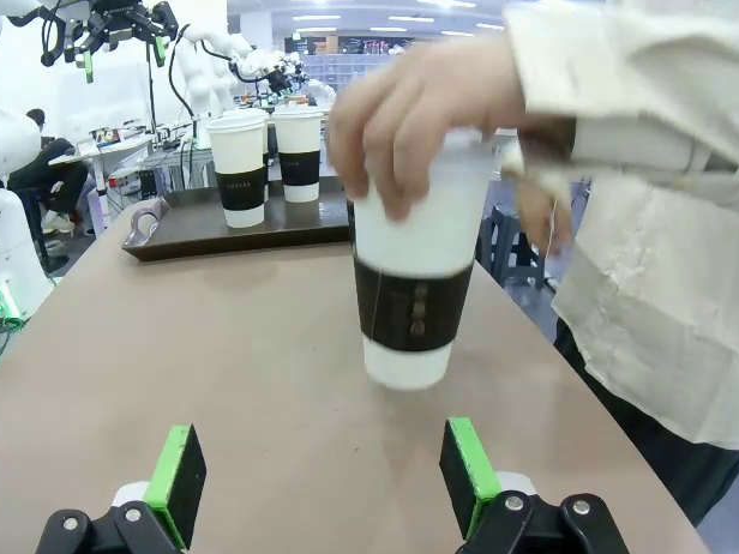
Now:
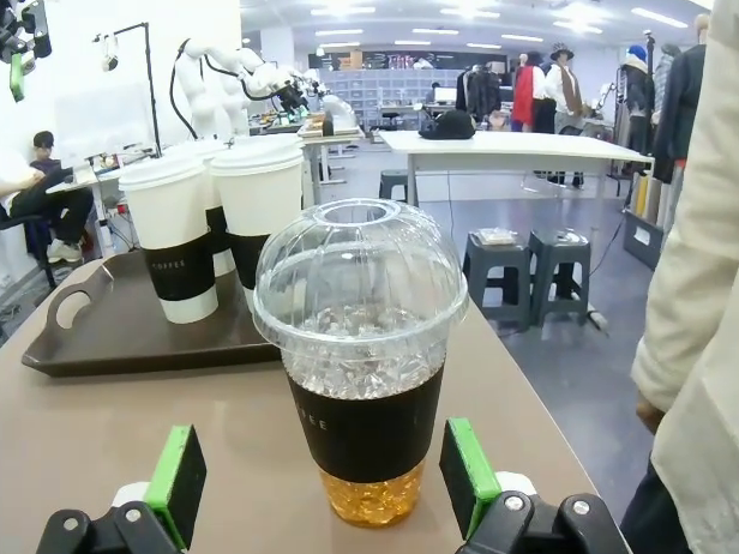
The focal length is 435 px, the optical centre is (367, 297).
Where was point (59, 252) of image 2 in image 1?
[52, 223]
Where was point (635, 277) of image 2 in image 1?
hidden
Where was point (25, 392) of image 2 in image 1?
[125, 271]
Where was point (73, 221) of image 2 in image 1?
[67, 194]
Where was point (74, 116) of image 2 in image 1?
[79, 93]
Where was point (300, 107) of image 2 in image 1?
[285, 89]
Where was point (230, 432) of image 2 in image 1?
[292, 272]
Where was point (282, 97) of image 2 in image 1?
[271, 80]
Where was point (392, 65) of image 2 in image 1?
[367, 50]
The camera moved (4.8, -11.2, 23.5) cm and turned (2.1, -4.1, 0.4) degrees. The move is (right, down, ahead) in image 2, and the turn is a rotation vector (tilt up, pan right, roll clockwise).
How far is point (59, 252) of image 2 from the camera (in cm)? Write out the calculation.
Match in image 1: (52, 223)
Lens distortion: too large to triangulate
Estimated depth ≈ 264.2 cm
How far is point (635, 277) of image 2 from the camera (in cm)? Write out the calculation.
Match in image 1: hidden, so can't triangulate
Estimated depth ≈ 247.5 cm
